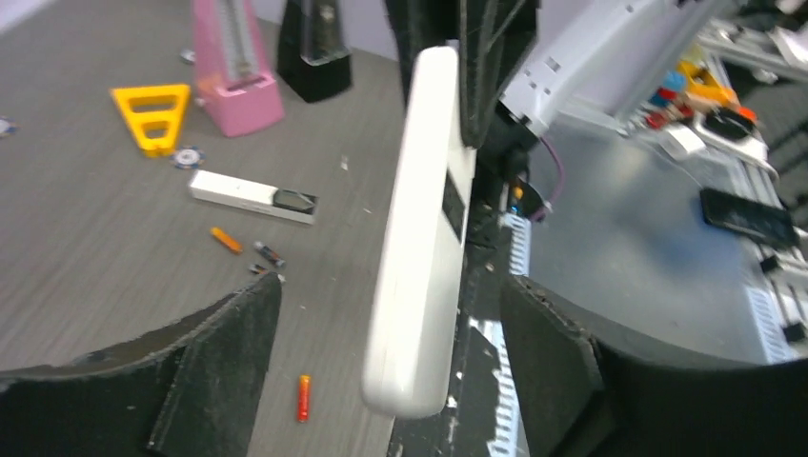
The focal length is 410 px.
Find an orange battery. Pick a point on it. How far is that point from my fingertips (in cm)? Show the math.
Where the fingertips would meet: at (394, 280), depth ≈ 14.9 cm
Orange battery: at (217, 232), depth ≈ 48.4 cm
Forward = object depth - fingertip depth = 48.4 - 14.9 = 33.5 cm
Right of the fingertips ≈ -21.6 cm
Down from the fingertips ≈ -1.5 cm
Distance = √(forward² + right² + down²) = √(33.5² + (-21.6)² + (-1.5)²) = 39.9 cm
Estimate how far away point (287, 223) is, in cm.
52.0
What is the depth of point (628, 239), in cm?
61.8
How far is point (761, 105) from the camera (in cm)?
117.9
